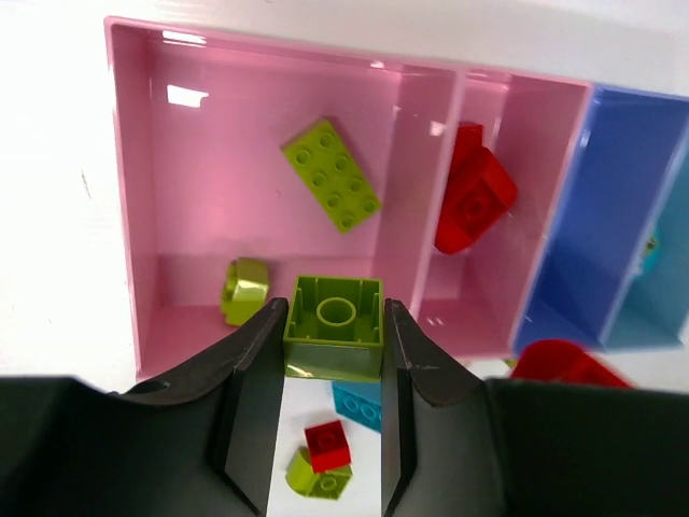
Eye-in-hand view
**Question:** Which one's nearer, the point at <374, 301> or the point at <641, 242>? Answer in a sentence.
**Answer:** Of the point at <374, 301> and the point at <641, 242>, nearest the camera position is the point at <374, 301>.

**Question:** Which one's nearer, the point at <565, 98> or the point at <517, 64>? Answer in a sentence.
**Answer:** Of the point at <565, 98> and the point at <517, 64>, nearest the camera position is the point at <565, 98>.

**Question:** Work out how far the point at <470, 237> is from the camera's viewpoint. Answer in a sentence.
**Answer:** The camera sees the point at <470, 237> at a depth of 10.1in.

**Question:** Report the depth value at the point at <155, 153>. Answer in a sentence.
**Answer:** From the viewpoint of this photo, the point at <155, 153> is 9.4in away.

**Question:** How far apart are the point at <641, 242> and the point at <470, 237> in real space, point to point? Answer in a sentence.
**Answer:** The distance from the point at <641, 242> to the point at <470, 237> is 4.4in.

**Question:** Check whether the distance from the camera to the point at <366, 152> exceeds 14in.
**Answer:** No.

